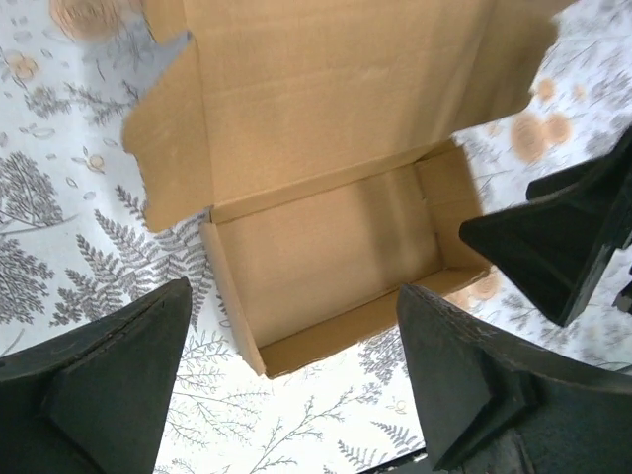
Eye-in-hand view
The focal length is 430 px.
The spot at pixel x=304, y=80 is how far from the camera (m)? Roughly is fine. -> 0.21m
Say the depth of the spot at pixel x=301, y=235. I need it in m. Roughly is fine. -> 0.30m
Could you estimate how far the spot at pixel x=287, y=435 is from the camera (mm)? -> 289mm
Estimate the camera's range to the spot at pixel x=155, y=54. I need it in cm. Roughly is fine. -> 27cm
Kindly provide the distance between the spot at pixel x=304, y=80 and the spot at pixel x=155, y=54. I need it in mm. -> 124mm
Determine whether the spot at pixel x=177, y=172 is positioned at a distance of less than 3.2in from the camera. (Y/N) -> N
